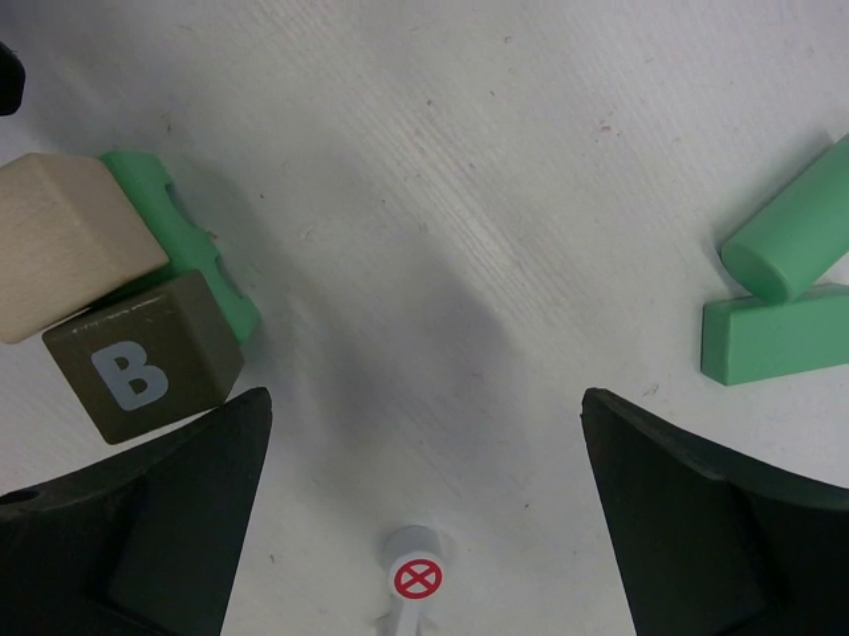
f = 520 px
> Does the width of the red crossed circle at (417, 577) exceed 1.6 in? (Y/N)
N
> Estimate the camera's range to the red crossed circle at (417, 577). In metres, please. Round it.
It's 0.19 m away.
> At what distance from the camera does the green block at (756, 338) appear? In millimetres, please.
Maybe 189 mm.
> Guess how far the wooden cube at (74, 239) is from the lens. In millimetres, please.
The wooden cube at (74, 239) sits about 105 mm away.
